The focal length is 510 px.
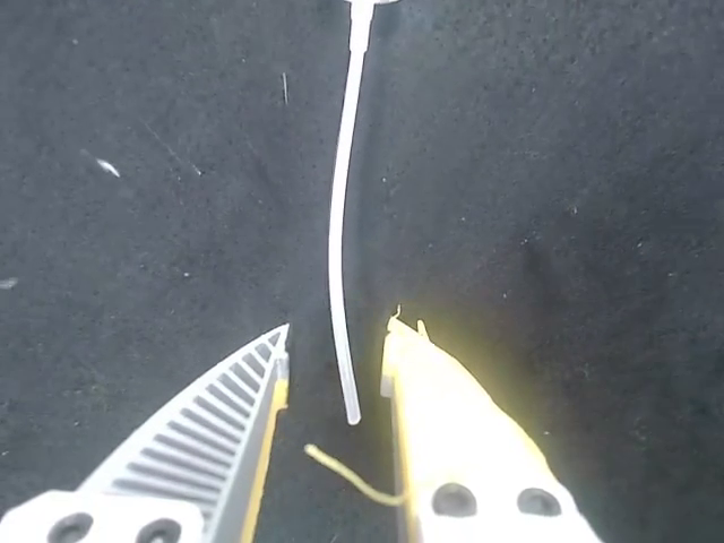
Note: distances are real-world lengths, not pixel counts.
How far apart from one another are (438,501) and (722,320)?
4.17 inches

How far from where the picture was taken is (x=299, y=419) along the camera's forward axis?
143 mm

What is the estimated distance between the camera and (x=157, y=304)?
5.52 inches

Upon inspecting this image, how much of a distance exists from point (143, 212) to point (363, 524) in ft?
0.346

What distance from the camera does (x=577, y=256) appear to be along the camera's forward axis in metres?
0.136

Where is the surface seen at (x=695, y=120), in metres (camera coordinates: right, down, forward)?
(0.089, -0.037, 0.132)

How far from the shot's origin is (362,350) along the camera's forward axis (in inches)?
5.53

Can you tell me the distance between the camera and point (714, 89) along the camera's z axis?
131 millimetres

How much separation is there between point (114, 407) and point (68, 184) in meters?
0.062

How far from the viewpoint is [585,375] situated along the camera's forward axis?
0.138 m

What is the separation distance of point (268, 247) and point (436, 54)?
66 millimetres

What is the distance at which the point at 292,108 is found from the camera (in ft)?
0.442

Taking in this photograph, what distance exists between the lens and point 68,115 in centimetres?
13.6

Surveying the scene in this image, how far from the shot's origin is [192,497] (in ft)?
0.257

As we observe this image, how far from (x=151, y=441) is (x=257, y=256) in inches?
2.36

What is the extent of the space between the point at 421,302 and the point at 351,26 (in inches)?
2.91

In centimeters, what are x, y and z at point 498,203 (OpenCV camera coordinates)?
(3.9, -1.6, 13.5)

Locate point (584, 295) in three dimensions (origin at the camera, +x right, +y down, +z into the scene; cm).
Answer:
(6.2, 0.8, 13.6)
